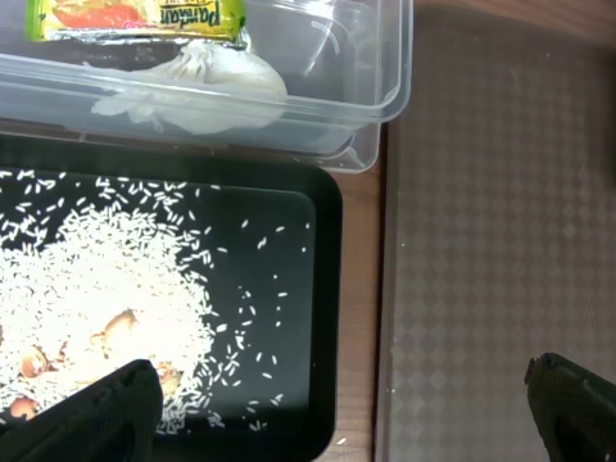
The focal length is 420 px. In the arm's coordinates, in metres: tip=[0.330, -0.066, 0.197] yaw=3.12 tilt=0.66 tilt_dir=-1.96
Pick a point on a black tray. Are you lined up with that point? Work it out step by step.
Black tray: pixel (279, 194)
Going straight down, the gripper lands at: (259, 322)
Error right in the picture ≈ 0.010 m
Error up in the picture ≈ 0.092 m
Picture right, in the arm's axes = (cos(yaw), sin(yaw)) = (cos(3.12), sin(3.12)) = (-1.000, 0.022)
Picture up, in the arm's axes = (-sin(yaw), cos(yaw)) = (-0.022, -1.000)
Move = error right * picture right + error up * picture up = 0.010 * (-1.000, 0.022) + 0.092 * (-0.022, -1.000) = (-0.012, -0.092) m
Target = tip + move = (0.330, -0.066) + (-0.012, -0.092) = (0.318, -0.158) m
Distance to move = sqrt((-0.012)^2 + (-0.092)^2) = 0.093 m
Lined up (within 0.02 m)? 0.093 >= 0.02, so no
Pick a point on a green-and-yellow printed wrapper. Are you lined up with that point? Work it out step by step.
Green-and-yellow printed wrapper: pixel (82, 19)
Going straight down, the gripper lands at: (259, 322)
Error right in the picture ≈ -0.122 m
Error up in the picture ≈ 0.193 m
Picture right, in the arm's axes = (cos(yaw), sin(yaw)) = (cos(3.12), sin(3.12)) = (-1.000, 0.022)
Picture up, in the arm's axes = (-sin(yaw), cos(yaw)) = (-0.022, -1.000)
Move = error right * picture right + error up * picture up = -0.122 * (-1.000, 0.022) + 0.193 * (-0.022, -1.000) = (0.118, -0.196) m
Target = tip + move = (0.330, -0.066) + (0.118, -0.196) = (0.448, -0.262) m
Distance to move = sqrt(0.118^2 + (-0.196)^2) = 0.229 m
Lined up (within 0.02 m)? 0.229 >= 0.02, so no
